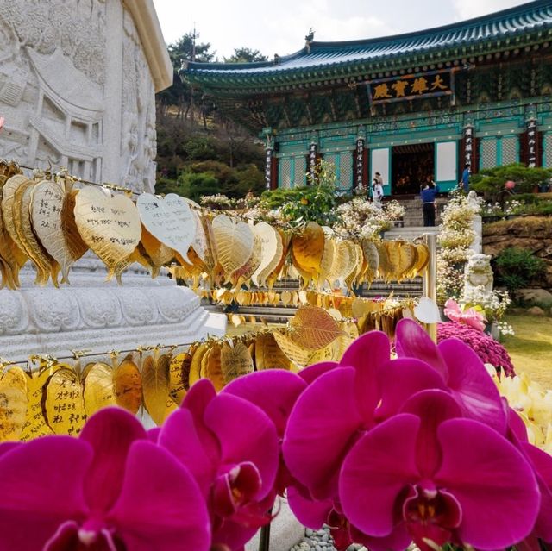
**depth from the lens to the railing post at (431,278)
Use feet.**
10.9 ft.

